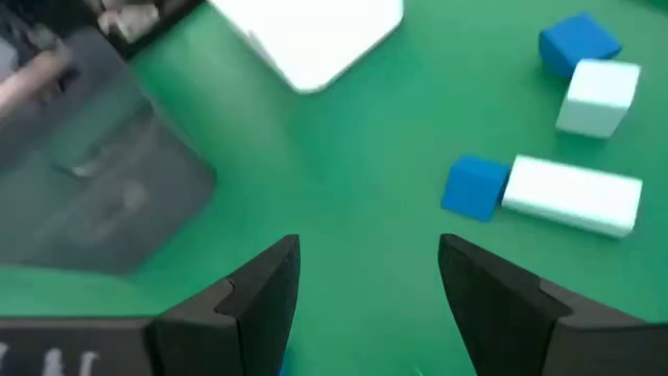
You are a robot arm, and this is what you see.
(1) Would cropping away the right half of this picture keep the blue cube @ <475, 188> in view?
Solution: no
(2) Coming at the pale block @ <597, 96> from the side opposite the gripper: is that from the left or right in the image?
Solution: right
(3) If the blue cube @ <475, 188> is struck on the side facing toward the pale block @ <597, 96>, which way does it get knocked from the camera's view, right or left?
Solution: left
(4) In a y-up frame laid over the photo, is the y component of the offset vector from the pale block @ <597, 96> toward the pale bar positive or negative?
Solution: negative
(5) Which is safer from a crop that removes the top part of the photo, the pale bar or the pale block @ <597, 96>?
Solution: the pale bar
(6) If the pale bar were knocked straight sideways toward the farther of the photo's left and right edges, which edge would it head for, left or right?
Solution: left
